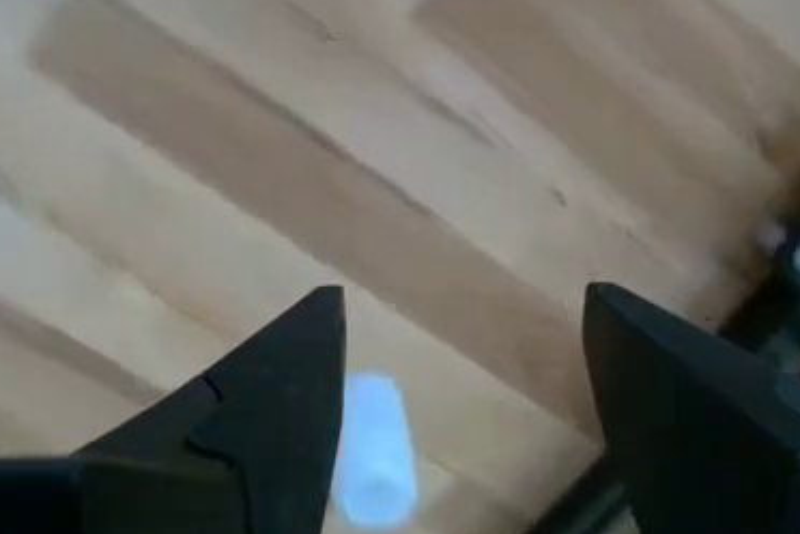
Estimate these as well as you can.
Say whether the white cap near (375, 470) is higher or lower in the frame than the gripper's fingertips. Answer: In the frame, the white cap near (375, 470) appears lower than the gripper's fingertips.
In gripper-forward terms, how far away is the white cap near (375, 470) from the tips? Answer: About 0.11 m, forward only.
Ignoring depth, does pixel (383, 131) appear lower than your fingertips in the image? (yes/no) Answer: No.
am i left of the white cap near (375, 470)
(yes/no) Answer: No.
